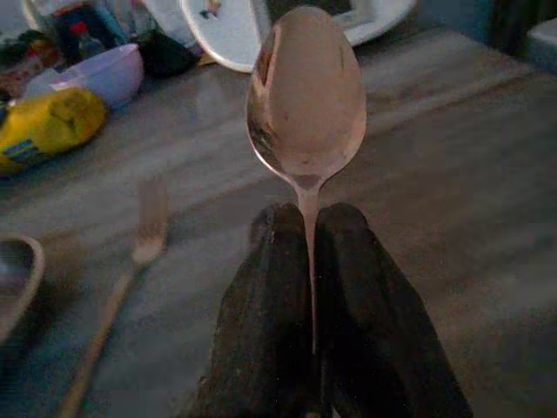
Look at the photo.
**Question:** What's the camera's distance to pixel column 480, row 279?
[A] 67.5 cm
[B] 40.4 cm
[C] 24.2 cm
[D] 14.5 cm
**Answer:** [D]

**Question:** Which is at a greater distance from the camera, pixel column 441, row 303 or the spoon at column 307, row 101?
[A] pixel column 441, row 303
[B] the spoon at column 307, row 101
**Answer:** [A]

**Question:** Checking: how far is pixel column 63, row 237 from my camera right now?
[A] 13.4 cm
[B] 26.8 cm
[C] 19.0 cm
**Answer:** [B]

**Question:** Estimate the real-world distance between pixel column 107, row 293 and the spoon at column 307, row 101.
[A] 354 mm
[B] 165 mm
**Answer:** [B]

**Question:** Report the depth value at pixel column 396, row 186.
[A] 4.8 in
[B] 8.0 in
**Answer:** [B]

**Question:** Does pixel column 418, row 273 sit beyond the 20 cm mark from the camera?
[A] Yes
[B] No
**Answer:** [B]

